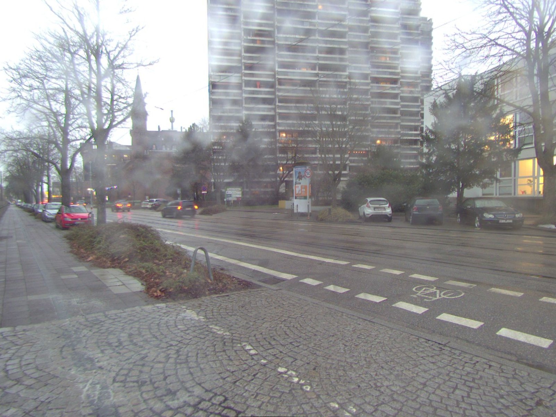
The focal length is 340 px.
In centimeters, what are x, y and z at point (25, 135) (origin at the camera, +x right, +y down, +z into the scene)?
(-1668, -464, 2221)

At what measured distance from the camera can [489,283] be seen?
20.1 ft

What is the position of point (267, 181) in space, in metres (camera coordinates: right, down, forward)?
(-1.93, -4.69, 61.80)

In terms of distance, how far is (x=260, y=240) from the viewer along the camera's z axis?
11755mm

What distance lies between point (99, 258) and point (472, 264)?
339 inches

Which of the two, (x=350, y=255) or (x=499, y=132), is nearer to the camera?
(x=350, y=255)

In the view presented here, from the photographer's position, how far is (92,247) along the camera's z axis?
9.40m

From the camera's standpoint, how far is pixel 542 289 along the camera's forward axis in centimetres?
566

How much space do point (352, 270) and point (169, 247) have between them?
18.1 feet

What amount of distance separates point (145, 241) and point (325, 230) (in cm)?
759

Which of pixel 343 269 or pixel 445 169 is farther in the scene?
pixel 445 169

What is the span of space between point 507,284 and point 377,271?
2.24 m

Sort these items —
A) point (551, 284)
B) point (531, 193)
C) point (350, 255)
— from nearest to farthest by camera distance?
point (551, 284), point (350, 255), point (531, 193)

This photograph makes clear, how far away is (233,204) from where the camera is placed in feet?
157

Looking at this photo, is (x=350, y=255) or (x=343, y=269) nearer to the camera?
(x=343, y=269)

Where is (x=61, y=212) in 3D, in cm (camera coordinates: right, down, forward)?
(-1278, 21, 1983)

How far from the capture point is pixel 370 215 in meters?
22.0

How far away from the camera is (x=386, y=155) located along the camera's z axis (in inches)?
1906

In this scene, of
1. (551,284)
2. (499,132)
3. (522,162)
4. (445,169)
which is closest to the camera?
(551,284)

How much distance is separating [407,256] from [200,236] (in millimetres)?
8032

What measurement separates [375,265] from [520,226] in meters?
11.4

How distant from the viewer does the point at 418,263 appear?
25.1 ft

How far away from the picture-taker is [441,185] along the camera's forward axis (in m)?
24.0
